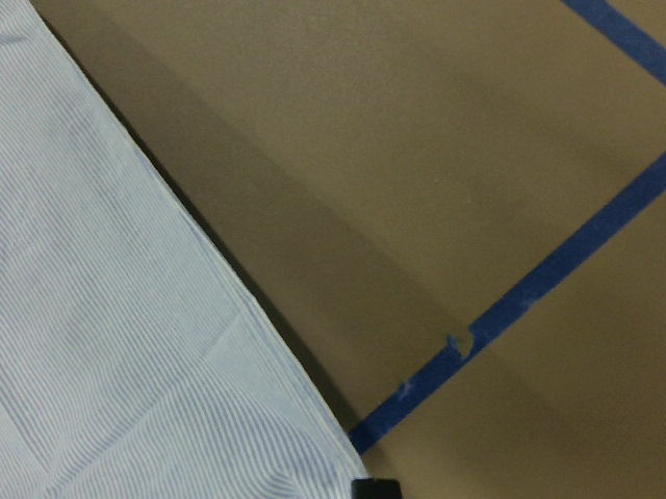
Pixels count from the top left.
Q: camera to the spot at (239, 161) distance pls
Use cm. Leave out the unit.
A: 22.3
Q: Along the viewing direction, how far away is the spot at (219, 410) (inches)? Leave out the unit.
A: 8.1
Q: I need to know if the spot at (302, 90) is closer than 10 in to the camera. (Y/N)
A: Y.
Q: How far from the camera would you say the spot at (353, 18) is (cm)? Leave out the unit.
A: 21.3
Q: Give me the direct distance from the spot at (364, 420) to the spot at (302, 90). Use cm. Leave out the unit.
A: 14.6
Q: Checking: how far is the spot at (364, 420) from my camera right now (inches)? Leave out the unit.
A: 7.8
